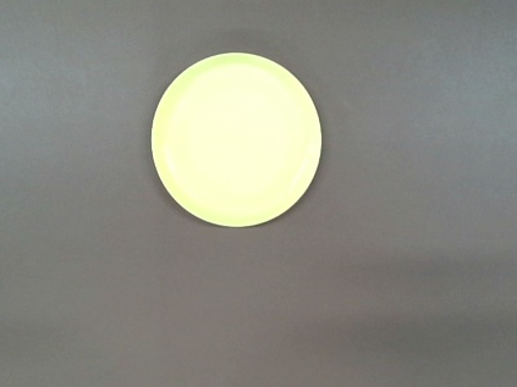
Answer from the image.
Do you know how wide the yellow plate is? Answer in meters.
Answer:
0.183 m.
Tell me the distance from the viewpoint to the yellow plate. Answer in meters.
Answer:
0.521 m.
